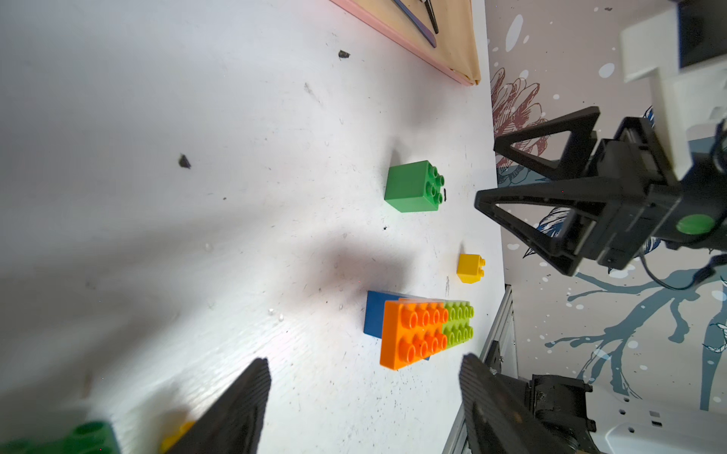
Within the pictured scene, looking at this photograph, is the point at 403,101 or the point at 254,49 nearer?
the point at 254,49

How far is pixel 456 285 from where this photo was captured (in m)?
0.37

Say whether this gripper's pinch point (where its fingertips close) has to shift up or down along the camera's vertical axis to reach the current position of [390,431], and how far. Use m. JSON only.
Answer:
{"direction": "down", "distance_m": 0.128}

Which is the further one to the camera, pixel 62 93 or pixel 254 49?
pixel 254 49

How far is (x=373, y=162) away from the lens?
0.22 metres

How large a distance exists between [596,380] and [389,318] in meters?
0.83

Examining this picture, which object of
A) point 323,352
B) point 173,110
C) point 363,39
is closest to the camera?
point 173,110

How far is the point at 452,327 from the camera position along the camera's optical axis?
19.8 centimetres

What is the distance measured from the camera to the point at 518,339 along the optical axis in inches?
28.81

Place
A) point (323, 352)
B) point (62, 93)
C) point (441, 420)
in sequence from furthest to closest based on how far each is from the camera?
point (441, 420) > point (323, 352) > point (62, 93)

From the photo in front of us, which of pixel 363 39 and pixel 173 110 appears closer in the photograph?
pixel 173 110

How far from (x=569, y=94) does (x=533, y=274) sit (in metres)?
0.41

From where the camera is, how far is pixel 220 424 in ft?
0.21

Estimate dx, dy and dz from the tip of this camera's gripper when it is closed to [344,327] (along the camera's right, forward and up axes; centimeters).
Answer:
(-1.3, 9.2, -2.2)

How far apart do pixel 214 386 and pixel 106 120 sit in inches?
4.38

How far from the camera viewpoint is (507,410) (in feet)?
0.22

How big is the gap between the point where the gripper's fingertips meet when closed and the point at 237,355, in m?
0.07

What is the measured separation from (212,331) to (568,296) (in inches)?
31.16

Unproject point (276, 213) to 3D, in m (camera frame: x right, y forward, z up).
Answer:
(-0.048, 0.145, 0.004)

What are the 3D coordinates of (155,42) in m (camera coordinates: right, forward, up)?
(-0.084, 0.103, 0.068)

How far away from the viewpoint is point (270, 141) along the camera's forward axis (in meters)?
0.14

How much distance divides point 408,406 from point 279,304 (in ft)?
0.64

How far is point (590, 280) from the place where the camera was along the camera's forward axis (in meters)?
0.60

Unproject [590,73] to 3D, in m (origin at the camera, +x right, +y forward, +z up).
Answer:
(0.467, 0.521, 0.285)

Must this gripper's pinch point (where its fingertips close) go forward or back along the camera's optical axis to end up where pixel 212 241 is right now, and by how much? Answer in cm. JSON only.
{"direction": "forward", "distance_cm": 2.3}

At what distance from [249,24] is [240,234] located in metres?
0.10

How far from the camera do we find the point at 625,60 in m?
0.14
